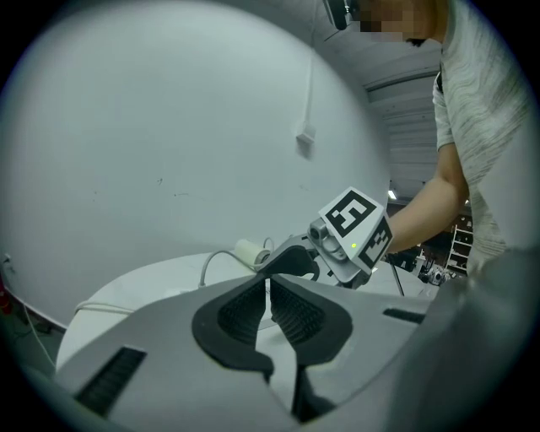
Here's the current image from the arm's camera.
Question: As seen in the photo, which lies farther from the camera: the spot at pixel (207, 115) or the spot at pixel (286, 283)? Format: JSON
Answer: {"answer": "spot at pixel (207, 115)"}

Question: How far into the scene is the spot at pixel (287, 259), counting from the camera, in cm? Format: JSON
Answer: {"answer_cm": 20.9}

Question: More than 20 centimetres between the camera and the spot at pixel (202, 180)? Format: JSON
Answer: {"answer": true}

